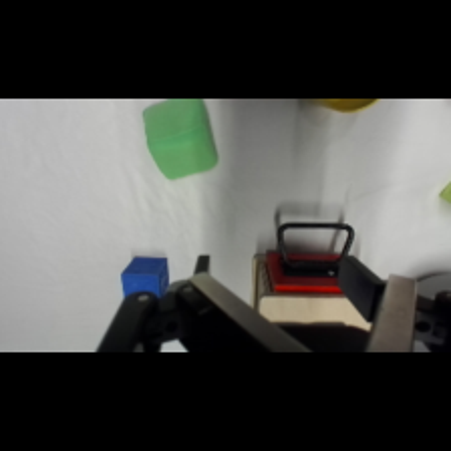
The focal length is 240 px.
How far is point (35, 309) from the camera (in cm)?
46.2
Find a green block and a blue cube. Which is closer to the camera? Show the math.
Green block: at (180, 137), depth ≈ 29.9 cm
Blue cube: at (143, 276), depth ≈ 36.8 cm
Depths: 29.9 < 36.8
Answer: green block
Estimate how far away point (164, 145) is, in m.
0.301
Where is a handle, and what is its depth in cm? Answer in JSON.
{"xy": [315, 246], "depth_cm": 39.6}
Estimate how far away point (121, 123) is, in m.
0.337
